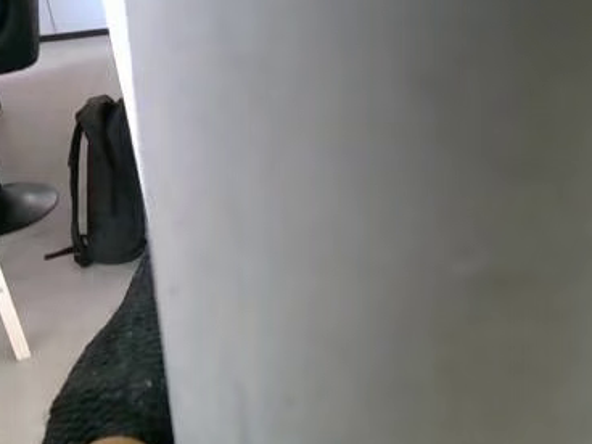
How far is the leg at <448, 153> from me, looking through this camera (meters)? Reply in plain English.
Close to 0.046 m.

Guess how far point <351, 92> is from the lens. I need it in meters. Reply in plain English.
I'd say 0.045 m.

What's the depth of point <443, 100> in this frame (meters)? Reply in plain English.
0.045 m, roughly.

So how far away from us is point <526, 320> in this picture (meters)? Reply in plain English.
Approximately 0.052 m.

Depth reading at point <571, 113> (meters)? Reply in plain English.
Around 0.044 m.

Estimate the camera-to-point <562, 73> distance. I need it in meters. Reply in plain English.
Point <562, 73> sits about 0.043 m away.

